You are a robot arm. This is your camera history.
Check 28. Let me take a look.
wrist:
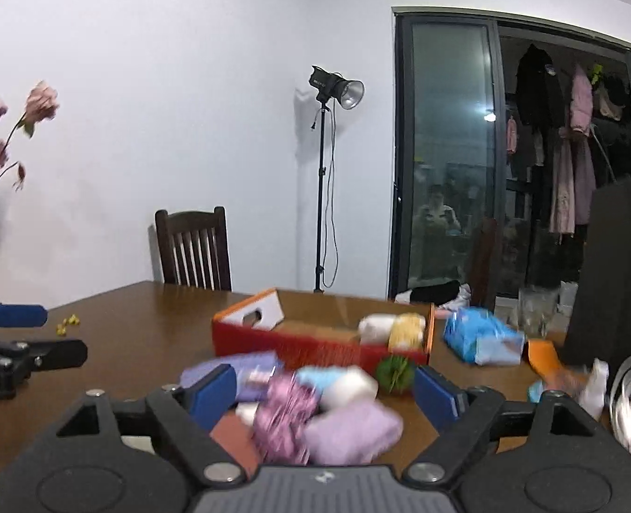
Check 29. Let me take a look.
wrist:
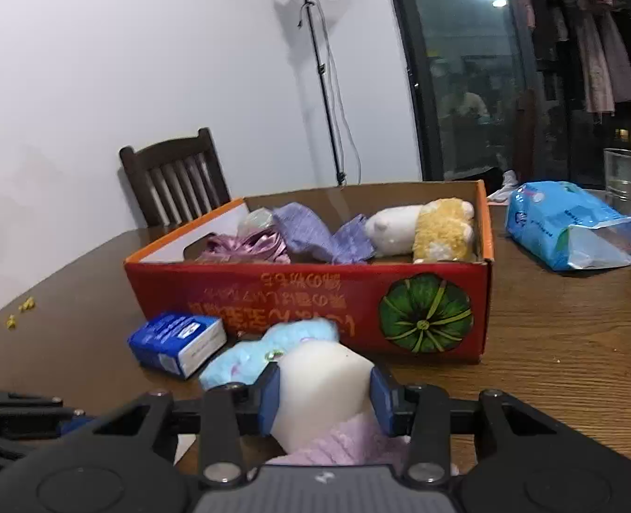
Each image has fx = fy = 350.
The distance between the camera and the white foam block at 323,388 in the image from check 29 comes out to 127 millimetres.
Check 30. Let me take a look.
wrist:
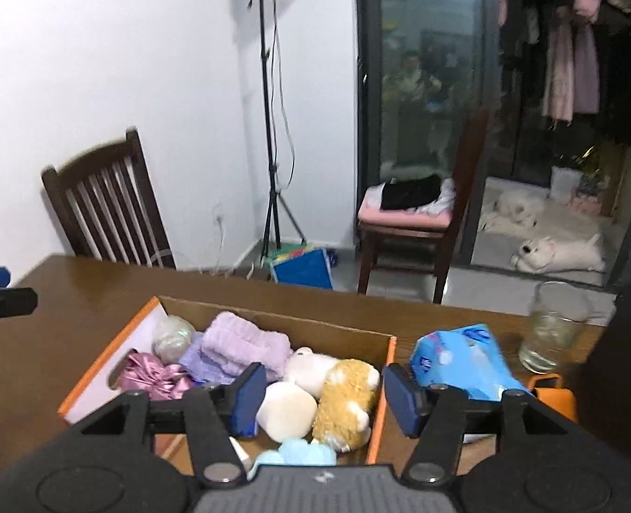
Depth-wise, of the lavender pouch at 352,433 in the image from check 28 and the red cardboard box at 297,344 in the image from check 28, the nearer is the lavender pouch.
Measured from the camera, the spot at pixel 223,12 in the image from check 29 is 1178 millimetres away.
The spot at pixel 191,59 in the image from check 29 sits 1067 millimetres from the camera.
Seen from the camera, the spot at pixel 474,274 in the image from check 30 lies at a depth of 1840 millimetres.
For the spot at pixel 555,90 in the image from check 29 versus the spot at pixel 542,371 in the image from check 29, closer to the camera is the spot at pixel 542,371 in the image from check 29.
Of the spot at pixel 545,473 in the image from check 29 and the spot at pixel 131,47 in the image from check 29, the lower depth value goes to the spot at pixel 545,473 in the image from check 29.
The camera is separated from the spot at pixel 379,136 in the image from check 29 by 1683 millimetres.
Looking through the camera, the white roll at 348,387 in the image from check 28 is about 345 millimetres away.
